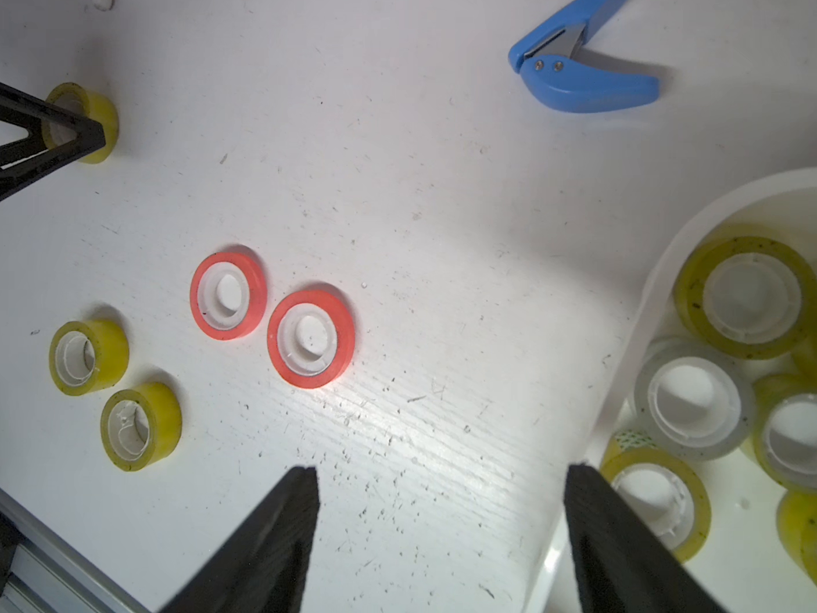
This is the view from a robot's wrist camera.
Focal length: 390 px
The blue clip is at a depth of 17.9 centimeters.
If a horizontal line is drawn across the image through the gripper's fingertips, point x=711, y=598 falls below it.
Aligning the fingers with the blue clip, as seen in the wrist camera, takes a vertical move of 7.5 centimeters up.
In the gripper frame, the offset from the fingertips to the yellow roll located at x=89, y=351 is 24.3 centimeters left, 8.5 centimeters down and 15.2 centimeters forward.
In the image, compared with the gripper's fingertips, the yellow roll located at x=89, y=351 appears higher.
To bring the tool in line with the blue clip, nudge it right.
